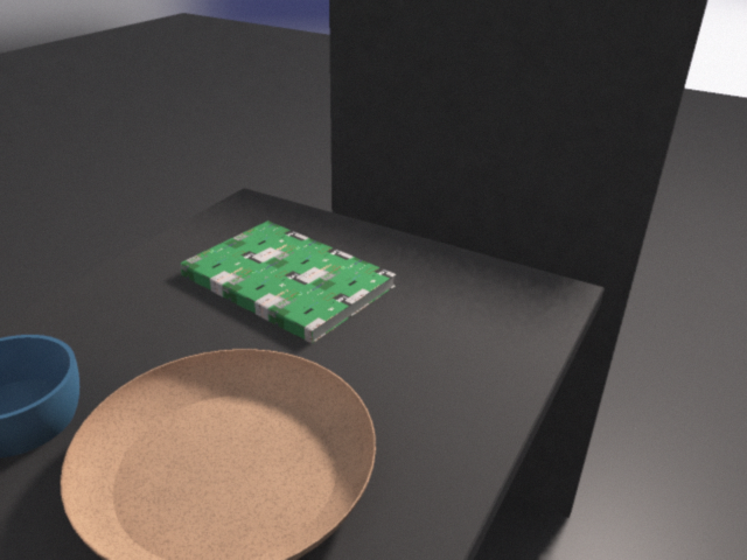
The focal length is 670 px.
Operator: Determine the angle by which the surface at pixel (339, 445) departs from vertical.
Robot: 64°
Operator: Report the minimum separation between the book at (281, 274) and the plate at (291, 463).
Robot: 2.9 in
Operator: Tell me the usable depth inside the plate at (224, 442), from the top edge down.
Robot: 1.3 in
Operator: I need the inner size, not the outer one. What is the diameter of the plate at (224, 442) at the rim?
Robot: 10.7 in
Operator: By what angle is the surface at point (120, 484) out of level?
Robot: 0°
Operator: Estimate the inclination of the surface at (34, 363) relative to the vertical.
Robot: 11°
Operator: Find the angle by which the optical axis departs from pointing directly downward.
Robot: 58°
